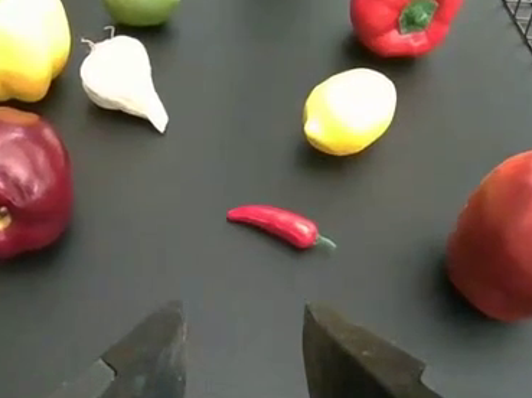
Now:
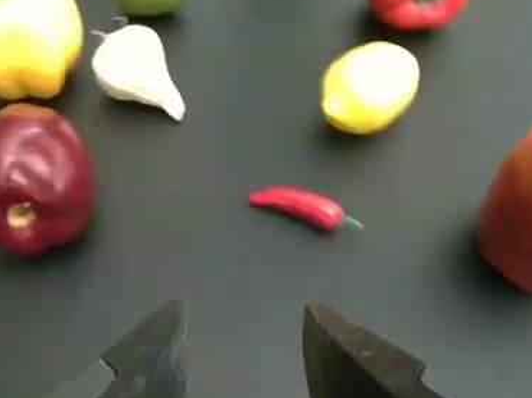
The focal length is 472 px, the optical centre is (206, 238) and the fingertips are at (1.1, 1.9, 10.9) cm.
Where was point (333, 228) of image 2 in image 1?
[308, 247]
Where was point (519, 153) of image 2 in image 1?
[488, 185]
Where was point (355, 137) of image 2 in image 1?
[334, 158]
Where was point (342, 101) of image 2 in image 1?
[322, 124]
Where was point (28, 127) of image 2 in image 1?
[9, 132]
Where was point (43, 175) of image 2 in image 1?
[22, 180]
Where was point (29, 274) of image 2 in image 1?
[4, 278]
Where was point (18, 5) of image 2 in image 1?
[7, 9]
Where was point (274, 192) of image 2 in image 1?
[252, 209]
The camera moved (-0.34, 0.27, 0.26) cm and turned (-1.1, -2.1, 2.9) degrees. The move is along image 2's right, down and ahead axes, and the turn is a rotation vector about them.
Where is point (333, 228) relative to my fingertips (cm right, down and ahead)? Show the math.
In image 1: (308, 247)
Lens distortion: small
Corrected for the turn = (308, 247) rotated by (1.1, 2.1, -2.9) degrees = (326, 232)
Shift in x = 326 - 333 = -7 px, too small to triangulate
Depth by eye ≈ 26.5 cm
Right of the camera = (x - centre x) * depth / focal length = (333 - 206) * 26.5 / 472 = 7.1 cm
Down from the camera = (y - centre y) * depth / focal length = (228 - 238) * 26.5 / 472 = -0.6 cm
From the fingertips = (right, down, depth) - fingertips = (7.1, -0.6, 26.5) - (1.1, 1.9, 10.9) = (6.0, -2.5, 15.6) cm
Would closing now pinch that exact spot? no
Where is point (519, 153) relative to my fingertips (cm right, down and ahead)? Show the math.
In image 1: (488, 185)
Lens distortion: small, but the parallax is too slight for a reliable depth
Depth by eye ≈ 21.8 cm
Right of the camera ≈ 14.6 cm
Down from the camera ≈ -4.0 cm
From the fingertips = (right, down, depth) - fingertips = (14.6, -4.0, 21.8) - (1.1, 1.9, 10.9) = (13.5, -5.9, 10.9) cm
Would closing now pinch that exact spot? no
